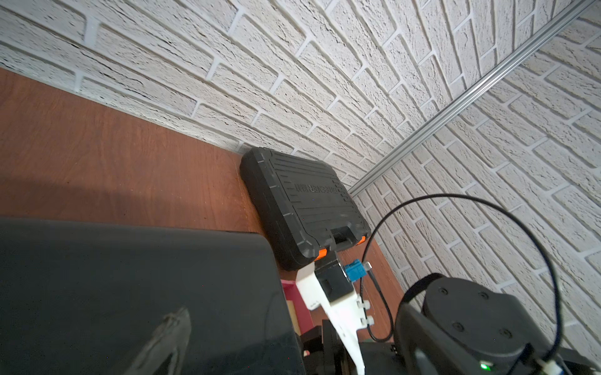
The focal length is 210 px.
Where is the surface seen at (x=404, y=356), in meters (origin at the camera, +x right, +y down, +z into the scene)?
(0.045, 0.064, 0.088)

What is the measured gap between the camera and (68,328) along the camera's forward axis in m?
0.09

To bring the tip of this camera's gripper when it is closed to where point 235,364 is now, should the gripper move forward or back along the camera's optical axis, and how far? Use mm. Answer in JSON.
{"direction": "forward", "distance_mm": 29}

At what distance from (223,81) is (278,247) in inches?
13.61

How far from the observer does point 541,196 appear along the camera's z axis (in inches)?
22.62

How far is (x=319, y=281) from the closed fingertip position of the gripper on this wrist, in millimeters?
118

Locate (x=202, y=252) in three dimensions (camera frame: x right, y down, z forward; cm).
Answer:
(-6.7, 4.0, 15.0)

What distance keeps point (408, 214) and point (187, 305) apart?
840mm

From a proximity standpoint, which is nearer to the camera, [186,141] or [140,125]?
[140,125]

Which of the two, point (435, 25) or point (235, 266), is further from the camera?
point (435, 25)

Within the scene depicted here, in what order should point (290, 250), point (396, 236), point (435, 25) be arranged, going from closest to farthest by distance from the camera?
1. point (290, 250)
2. point (435, 25)
3. point (396, 236)

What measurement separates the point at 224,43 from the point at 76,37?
220 mm

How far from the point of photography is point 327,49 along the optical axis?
0.46m

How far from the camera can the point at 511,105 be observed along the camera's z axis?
2.119 feet

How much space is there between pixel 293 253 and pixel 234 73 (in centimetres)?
36.7

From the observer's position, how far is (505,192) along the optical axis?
24.66 inches

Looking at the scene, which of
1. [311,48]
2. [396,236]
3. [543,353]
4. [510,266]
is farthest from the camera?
[396,236]

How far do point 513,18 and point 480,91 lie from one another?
0.600ft

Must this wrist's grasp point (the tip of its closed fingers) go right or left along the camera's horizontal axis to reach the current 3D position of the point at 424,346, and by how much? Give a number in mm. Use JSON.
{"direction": "right", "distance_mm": 46}

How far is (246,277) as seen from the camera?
16.2 cm

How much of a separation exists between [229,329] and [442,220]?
2.644 ft

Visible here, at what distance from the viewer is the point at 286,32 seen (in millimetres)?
415

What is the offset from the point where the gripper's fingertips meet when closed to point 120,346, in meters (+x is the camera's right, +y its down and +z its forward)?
(-0.081, 0.016, 0.003)

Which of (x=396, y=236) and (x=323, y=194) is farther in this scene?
(x=396, y=236)

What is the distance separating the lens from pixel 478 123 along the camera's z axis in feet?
2.28

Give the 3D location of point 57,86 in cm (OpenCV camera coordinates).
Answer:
(-41.0, -17.5, 36.4)

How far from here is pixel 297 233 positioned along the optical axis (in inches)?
15.96
